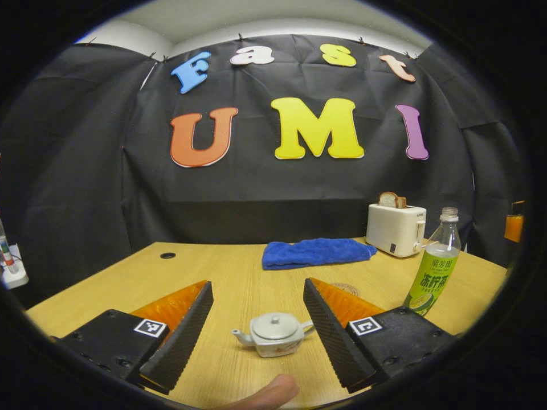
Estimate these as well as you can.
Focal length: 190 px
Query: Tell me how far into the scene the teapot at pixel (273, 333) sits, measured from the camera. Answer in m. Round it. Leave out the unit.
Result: 0.14
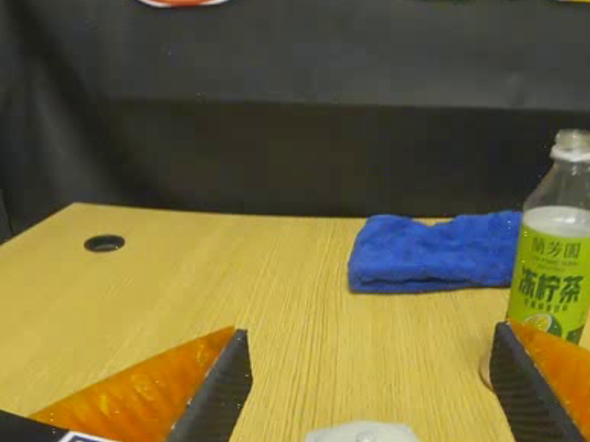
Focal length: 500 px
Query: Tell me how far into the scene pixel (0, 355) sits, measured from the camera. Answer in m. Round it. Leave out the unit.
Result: 0.35
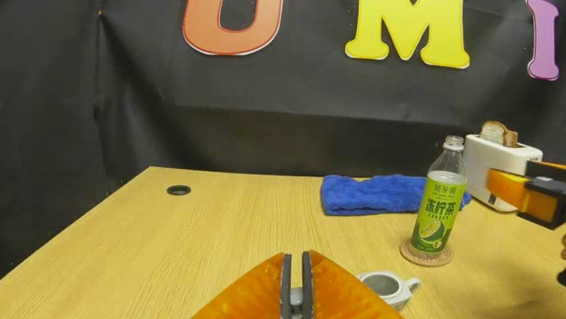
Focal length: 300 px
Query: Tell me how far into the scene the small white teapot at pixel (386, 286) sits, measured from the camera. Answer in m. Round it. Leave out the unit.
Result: 0.27
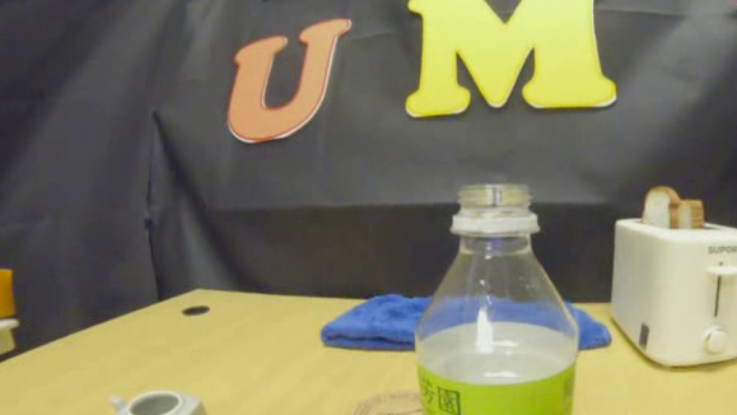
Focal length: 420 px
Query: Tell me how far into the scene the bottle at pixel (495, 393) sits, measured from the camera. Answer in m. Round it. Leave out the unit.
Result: 0.12
